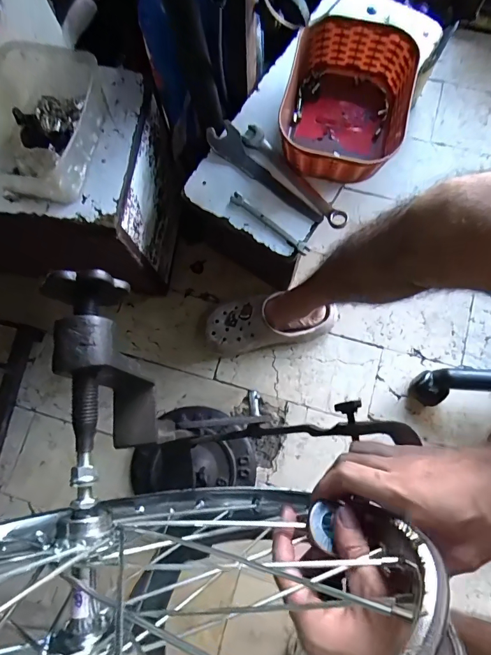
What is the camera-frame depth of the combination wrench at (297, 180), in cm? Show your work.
Opposite edges: (246, 130), (344, 227)
Physical size parallel to the image plane: about 19.9 cm
Size in the image = sqrt((344 - 246)^2 + (227 - 130)^2) = 138 px
Focal length: about 380 px
Distance from the camera = focal length * physical size / size in the image = 380 * 19.9 / 138 = 54.8 cm
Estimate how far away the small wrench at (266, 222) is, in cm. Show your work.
Opposite edges: (231, 195), (308, 253)
Physical size parallel to the image plane: about 13.5 cm
Size in the image = sqrt((308 - 231)^2 + (253 - 195)^2) = 96 px
Distance from the camera = focal length * physical size / size in the image = 380 * 13.5 / 96 = 53.4 cm
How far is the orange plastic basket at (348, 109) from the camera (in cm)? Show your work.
Opposite edges: (362, 19), (331, 181)
Physical size parallel to the image plane: about 23.0 cm
Size in the image = sqrt((362 - 331)^2 + (181 - 19)^2) = 165 px
Distance from the camera = focal length * physical size / size in the image = 380 * 23.0 / 165 = 53.0 cm
